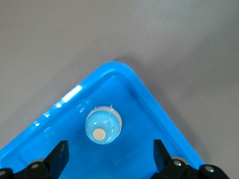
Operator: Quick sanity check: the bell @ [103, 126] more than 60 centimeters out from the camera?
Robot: No.
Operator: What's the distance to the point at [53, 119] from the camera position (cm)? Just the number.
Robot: 25.4
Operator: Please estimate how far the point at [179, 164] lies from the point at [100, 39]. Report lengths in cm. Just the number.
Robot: 20.8
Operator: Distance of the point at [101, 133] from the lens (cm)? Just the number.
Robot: 22.3
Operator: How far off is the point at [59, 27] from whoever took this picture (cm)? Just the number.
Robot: 24.0
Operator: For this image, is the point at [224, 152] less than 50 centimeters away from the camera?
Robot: Yes.
